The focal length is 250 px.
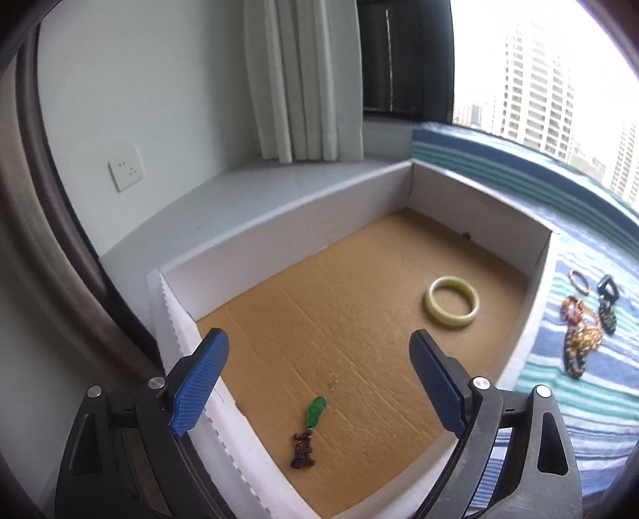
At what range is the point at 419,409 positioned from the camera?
19.6 cm

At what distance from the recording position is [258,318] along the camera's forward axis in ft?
0.972

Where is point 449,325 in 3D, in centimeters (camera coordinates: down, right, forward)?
(7.4, 16.1, 26.4)

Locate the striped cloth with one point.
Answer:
(591, 399)

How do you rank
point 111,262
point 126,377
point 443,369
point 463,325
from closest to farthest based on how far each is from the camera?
point 443,369 < point 463,325 < point 111,262 < point 126,377

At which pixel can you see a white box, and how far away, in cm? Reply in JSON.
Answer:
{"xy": [280, 240], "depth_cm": 31.8}

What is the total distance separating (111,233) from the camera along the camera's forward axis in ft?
1.579

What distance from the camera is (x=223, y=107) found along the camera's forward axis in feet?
2.072

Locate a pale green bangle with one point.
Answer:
(452, 300)

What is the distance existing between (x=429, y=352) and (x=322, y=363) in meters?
0.179

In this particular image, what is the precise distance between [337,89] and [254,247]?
1.858ft

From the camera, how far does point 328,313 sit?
0.296 metres

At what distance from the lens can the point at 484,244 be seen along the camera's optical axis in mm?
362

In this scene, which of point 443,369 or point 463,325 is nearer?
point 443,369

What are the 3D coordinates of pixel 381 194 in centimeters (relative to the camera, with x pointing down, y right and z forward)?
(-12.1, 11.1, 40.3)

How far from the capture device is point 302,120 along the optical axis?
0.646 m

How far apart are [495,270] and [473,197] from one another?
12.6 centimetres

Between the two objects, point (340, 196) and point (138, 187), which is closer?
point (340, 196)

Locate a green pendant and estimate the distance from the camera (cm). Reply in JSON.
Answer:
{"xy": [308, 433], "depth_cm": 19.0}

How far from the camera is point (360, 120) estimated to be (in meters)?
0.620

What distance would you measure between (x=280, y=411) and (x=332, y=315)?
0.130 metres
